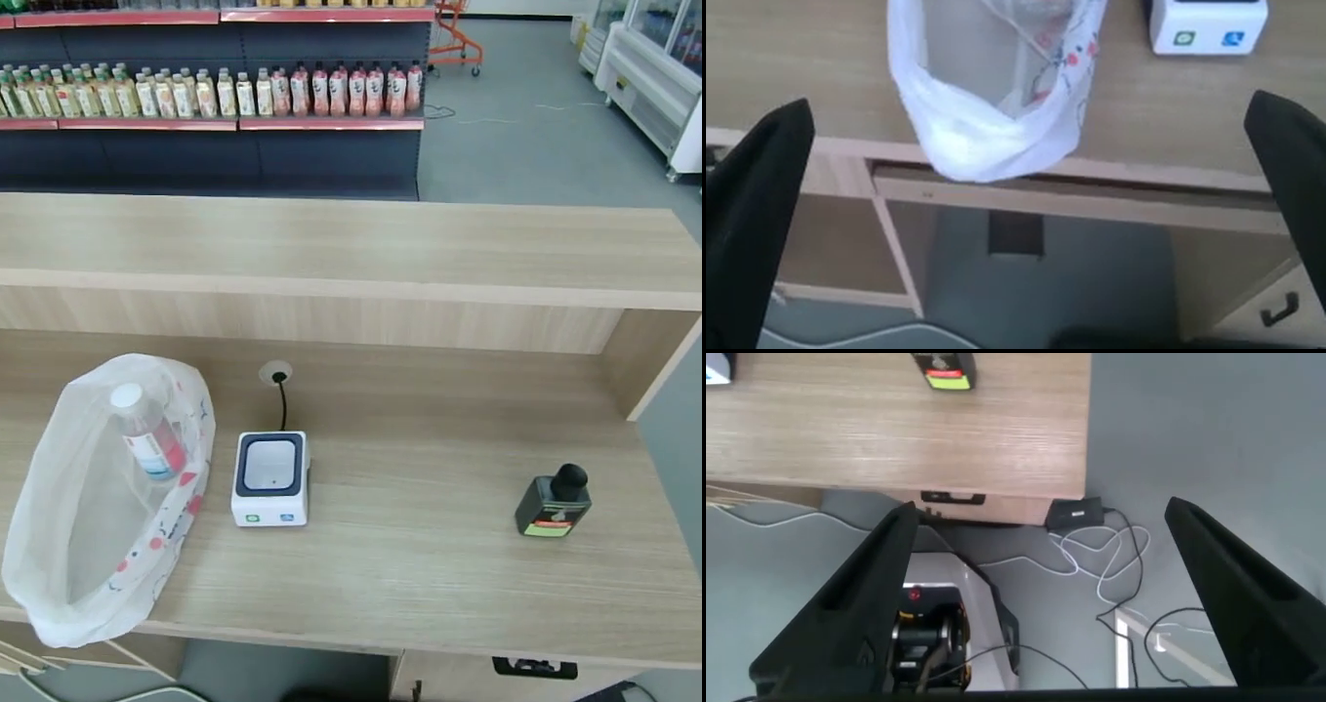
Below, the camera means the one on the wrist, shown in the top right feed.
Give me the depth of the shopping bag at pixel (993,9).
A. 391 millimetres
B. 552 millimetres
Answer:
B
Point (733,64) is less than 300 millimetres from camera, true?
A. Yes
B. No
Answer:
B
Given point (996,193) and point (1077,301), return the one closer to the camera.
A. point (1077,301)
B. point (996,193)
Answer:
B
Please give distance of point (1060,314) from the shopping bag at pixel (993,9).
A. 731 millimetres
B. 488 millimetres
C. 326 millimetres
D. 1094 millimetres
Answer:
A
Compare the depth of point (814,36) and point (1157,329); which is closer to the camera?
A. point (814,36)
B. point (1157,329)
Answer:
A
